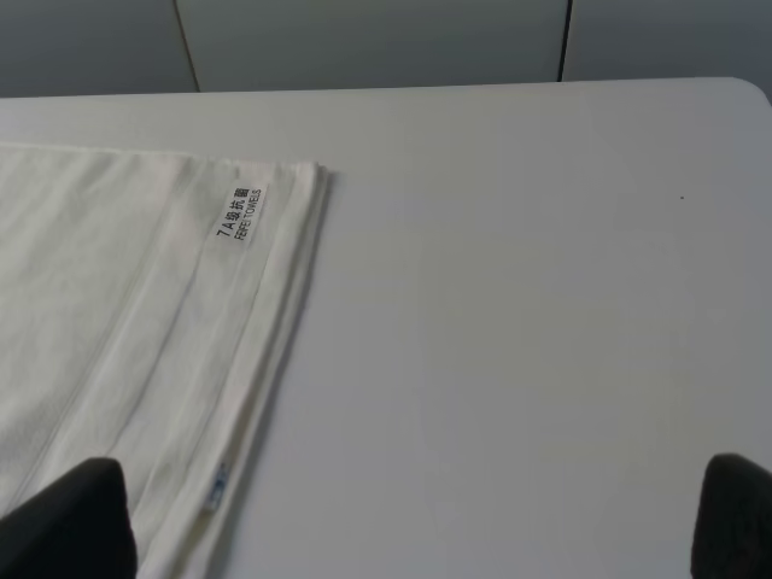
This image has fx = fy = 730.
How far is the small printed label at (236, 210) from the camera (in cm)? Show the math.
True size ≈ 2.7 cm
Edge pixels: (223, 207), (258, 217)
Size in the image = sqrt((258 - 223)^2 + (217 - 207)^2) = 36 px
Distance from the camera = focal length * true size / size in the image = 730 * 2.7 / 36 = 54.8 cm
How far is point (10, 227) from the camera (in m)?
0.518
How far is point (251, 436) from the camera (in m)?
0.405
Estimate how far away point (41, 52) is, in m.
0.725
